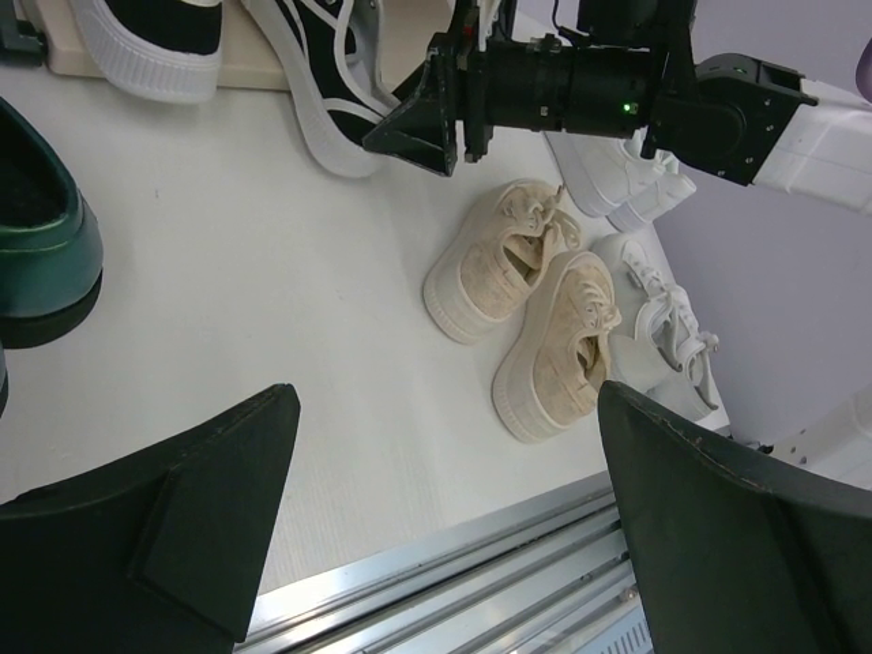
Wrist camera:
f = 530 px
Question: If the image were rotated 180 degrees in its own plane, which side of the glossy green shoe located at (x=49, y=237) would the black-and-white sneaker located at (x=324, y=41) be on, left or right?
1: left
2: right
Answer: 1: left

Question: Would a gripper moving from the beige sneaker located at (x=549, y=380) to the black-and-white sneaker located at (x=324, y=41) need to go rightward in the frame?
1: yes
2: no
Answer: 2: no

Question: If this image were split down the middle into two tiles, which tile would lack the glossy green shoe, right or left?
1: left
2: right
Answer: 2: right

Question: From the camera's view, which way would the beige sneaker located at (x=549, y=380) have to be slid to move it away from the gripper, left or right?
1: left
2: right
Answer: 2: right

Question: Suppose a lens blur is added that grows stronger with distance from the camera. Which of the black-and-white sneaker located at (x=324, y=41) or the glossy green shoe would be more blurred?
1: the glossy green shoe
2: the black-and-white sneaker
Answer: 2: the black-and-white sneaker

